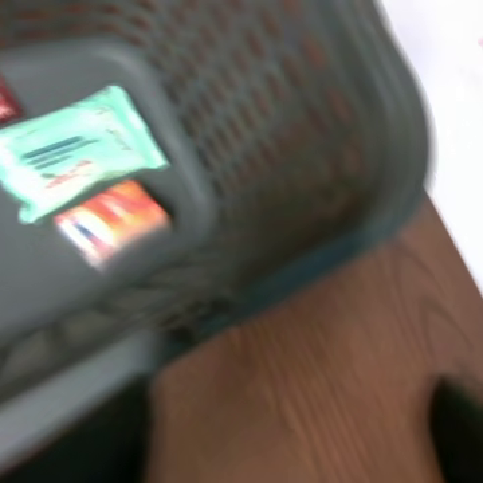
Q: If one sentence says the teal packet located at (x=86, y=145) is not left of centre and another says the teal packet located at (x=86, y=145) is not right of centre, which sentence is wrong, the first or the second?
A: the first
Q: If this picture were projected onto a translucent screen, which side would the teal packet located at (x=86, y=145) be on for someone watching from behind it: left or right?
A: right
